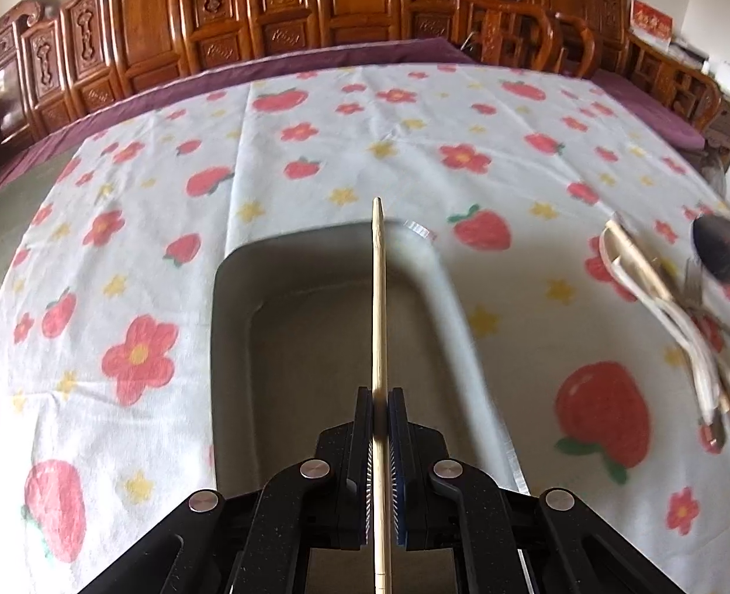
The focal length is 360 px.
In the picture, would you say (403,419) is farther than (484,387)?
No

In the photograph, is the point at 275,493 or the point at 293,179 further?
the point at 293,179

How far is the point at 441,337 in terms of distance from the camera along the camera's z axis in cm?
22.1

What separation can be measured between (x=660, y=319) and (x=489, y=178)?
20.3cm

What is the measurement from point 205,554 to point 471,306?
0.708 feet

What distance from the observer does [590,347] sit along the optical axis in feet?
0.699

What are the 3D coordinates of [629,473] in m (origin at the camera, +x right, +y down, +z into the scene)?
(0.164, 0.109, 0.159)

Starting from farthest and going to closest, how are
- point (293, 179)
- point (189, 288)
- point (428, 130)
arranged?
point (428, 130), point (293, 179), point (189, 288)

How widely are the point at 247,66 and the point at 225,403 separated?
42.60 inches

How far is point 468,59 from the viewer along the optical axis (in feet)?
2.774

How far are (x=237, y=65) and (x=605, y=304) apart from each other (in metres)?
1.149

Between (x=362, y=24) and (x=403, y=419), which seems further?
(x=362, y=24)

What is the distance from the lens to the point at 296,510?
0.216 ft

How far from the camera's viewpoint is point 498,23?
0.718 meters

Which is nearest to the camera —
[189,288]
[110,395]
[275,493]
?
[275,493]

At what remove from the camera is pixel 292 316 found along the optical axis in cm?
23.0

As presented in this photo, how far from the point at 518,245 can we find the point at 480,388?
160mm

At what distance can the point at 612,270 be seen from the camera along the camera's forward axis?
0.775ft

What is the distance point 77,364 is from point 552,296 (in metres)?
0.371

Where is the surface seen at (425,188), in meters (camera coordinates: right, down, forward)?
(0.054, -0.098, 0.311)

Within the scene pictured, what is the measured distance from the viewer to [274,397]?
200mm

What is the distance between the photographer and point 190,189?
326mm

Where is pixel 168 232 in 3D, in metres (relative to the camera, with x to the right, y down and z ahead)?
(-0.180, -0.060, 0.291)
